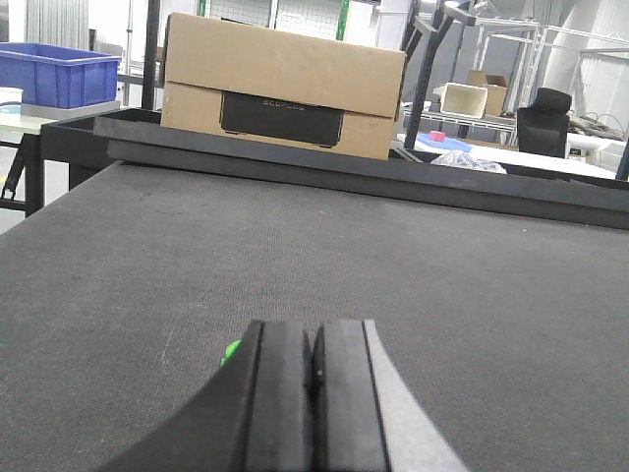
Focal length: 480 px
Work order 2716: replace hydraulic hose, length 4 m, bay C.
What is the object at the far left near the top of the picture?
It is a blue plastic crate.
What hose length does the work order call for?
The work order calls for a hose 4 m long.
Is the point seen at (412,245) farther from the camera than the spot at pixel (262,282)? True or false?
True.
How far is the spot at pixel (28,413) from me, looking through this camera, in centimetres?
30.4
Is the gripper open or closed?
Closed, or very nearly so.
Please report the distance between the lens and the spot at pixel (51,209). (Unit: centimetres)
65.7
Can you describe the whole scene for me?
A gripper reaches over a wide dark grey surface, with a bit of something bright green peeking out from behind it. Beyond the surface's raised black edge are a large cardboard box, a blue crate and a black office chair. The background looks like a bright indoor workspace with big windows or glass panels.
please estimate depth for the spot at pixel (111,454)
(Unit: centimetres)
28.3
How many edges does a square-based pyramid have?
A square-based pyramid has eight edges.
